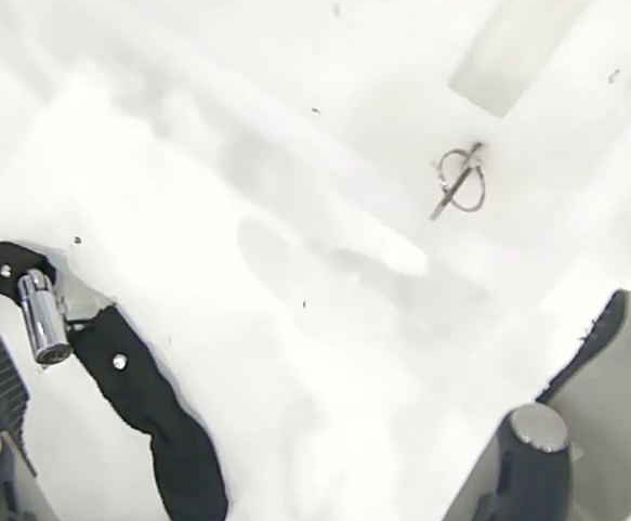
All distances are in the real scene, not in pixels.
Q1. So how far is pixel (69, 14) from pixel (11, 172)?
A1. 9.4 centimeters

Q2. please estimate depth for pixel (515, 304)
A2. 22.7 centimeters

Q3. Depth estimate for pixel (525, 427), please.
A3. 7.9 centimeters

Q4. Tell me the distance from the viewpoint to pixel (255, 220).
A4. 25.2 centimeters

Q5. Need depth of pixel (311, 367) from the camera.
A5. 25.5 centimeters

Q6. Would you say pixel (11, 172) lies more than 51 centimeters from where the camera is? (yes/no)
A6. no

